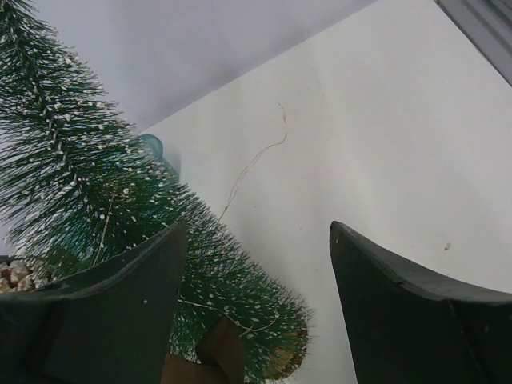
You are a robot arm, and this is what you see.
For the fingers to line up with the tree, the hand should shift 8 cm left.
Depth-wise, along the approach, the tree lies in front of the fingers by 1 cm.
